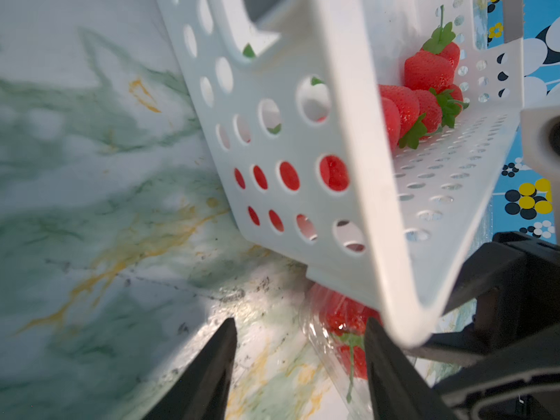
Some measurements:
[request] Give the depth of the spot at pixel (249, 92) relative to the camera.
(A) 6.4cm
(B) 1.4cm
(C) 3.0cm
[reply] (A) 6.4cm
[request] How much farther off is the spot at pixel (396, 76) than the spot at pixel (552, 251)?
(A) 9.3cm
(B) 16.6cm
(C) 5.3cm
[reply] (A) 9.3cm
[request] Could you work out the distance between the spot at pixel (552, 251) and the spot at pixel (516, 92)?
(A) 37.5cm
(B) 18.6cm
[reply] (B) 18.6cm
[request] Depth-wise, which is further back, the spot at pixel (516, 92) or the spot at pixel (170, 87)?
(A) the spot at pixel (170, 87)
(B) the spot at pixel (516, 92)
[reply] (B) the spot at pixel (516, 92)
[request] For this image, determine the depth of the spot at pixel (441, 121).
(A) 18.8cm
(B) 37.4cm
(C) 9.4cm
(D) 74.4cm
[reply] (A) 18.8cm
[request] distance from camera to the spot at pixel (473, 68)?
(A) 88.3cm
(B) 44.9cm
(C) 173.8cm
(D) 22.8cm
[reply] (D) 22.8cm
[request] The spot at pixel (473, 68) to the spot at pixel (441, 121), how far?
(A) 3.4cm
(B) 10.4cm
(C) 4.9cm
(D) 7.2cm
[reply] (B) 10.4cm
